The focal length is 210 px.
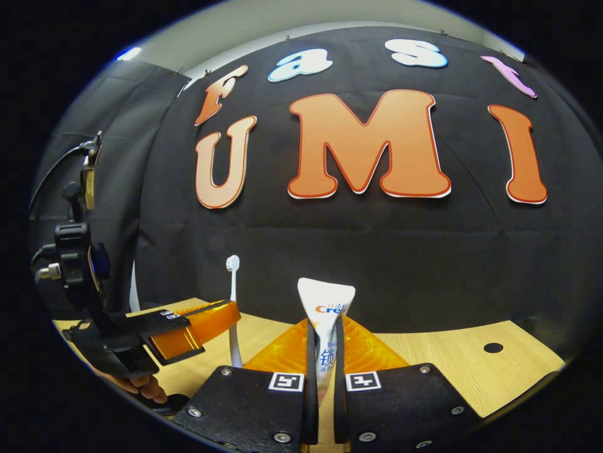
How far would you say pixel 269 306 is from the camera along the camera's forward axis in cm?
52.9

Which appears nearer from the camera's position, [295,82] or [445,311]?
[445,311]

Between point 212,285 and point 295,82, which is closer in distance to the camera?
point 295,82

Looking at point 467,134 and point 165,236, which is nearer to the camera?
point 467,134

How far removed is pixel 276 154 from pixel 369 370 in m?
0.512

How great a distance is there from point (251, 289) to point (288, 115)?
0.552 m

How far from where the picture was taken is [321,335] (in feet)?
0.373

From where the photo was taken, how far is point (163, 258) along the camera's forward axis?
61.6 centimetres

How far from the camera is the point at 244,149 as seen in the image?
52.4 cm

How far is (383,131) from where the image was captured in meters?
0.362

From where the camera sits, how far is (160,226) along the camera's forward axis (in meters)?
0.623

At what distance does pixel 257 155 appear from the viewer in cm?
50.6

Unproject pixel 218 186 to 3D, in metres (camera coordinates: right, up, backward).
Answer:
(-0.260, 0.140, -0.576)

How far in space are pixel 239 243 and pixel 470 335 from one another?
69.3cm

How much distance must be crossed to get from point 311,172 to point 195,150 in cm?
50.4

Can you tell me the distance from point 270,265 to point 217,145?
47.1 centimetres

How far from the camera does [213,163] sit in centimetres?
58.3

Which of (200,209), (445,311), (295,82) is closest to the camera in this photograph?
(445,311)

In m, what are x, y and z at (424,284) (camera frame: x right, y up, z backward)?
(0.266, -0.143, -0.364)

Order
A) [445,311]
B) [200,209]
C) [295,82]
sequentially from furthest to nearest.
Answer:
[200,209]
[295,82]
[445,311]

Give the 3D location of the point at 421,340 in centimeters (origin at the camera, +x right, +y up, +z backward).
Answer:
(28.1, -31.3, -34.6)

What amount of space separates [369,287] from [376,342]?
1.146 feet

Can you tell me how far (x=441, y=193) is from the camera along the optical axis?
327 mm
